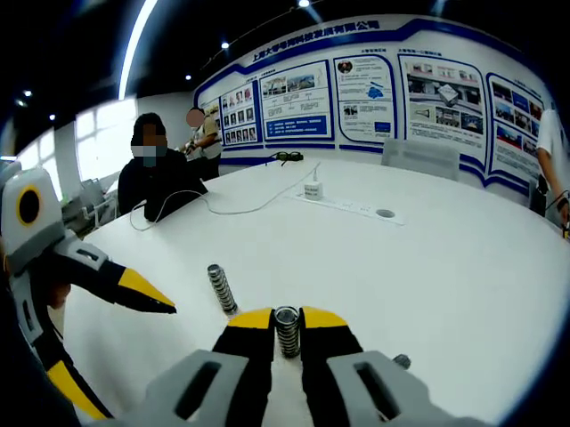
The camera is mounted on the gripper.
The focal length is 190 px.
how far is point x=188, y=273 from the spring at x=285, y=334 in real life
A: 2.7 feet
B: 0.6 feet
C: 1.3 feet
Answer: B
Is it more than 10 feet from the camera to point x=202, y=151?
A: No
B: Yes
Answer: A
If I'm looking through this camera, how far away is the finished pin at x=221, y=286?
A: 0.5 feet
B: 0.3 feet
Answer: A
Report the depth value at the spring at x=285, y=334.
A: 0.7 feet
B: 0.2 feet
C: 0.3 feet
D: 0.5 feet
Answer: C
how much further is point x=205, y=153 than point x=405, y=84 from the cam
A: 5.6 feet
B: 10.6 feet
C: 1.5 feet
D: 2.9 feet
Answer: D
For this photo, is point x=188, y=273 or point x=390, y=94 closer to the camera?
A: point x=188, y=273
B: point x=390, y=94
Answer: A
